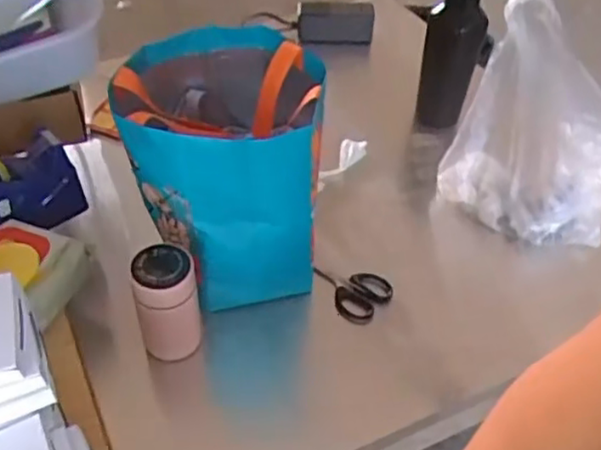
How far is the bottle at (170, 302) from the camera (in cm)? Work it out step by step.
Opposite edges: (158, 243), (175, 361)
Physical size: about 12.4 cm
Size in pixels = sqrt((175 - 158)^2 + (361 - 243)^2) = 119 px
Focal length: about 660 px
Depth = focal length * physical size / size in pixels = 660 * 12.4 / 119 = 68.8 cm
